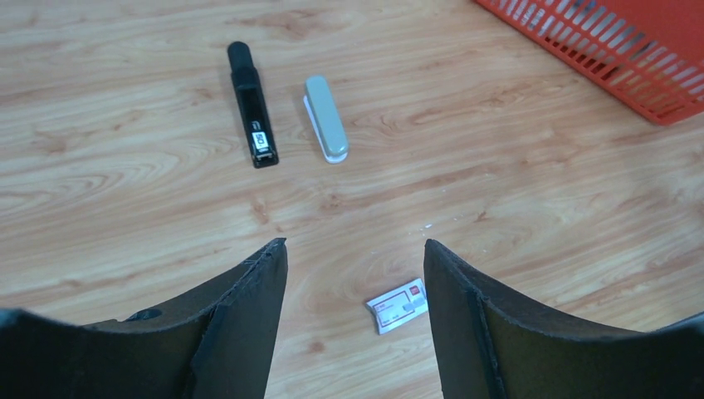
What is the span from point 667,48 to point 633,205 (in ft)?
0.684

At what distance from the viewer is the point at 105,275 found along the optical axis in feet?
1.284

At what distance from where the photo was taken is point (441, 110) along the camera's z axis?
0.513 m

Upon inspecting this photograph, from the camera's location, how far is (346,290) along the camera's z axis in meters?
0.421

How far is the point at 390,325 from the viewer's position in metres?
0.405

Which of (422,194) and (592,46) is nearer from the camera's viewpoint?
(422,194)

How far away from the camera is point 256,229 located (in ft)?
1.406

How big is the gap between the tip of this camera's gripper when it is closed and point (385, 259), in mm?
295

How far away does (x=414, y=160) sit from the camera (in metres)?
0.484

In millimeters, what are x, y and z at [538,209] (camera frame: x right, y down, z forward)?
(245, 8, 486)

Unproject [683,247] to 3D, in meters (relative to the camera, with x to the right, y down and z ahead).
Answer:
(0.457, 0.062, 0.498)

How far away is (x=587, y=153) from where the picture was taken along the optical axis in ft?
1.721

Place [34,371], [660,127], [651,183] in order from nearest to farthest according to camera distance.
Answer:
[34,371]
[651,183]
[660,127]

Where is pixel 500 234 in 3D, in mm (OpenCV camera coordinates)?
(185, 42, 468)

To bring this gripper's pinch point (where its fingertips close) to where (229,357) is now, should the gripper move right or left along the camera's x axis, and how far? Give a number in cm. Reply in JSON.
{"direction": "left", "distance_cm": 2.8}

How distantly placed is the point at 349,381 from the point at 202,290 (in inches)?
13.74

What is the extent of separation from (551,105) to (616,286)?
27.2cm

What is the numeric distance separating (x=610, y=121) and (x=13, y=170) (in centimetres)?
80.7

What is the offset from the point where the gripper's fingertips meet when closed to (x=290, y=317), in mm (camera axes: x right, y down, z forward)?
(-76, 112, 254)

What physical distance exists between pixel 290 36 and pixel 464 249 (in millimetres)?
385

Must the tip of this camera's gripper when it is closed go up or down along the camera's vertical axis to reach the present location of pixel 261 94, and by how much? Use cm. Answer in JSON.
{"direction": "up", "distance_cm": 15.1}

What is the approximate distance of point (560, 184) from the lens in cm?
50.2

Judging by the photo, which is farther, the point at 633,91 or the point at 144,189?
the point at 633,91

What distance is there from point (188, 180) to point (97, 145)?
12.0 cm

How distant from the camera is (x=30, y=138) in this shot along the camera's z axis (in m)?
0.426

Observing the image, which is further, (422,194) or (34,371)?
(422,194)

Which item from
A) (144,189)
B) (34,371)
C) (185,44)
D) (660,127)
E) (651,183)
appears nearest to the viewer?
(34,371)
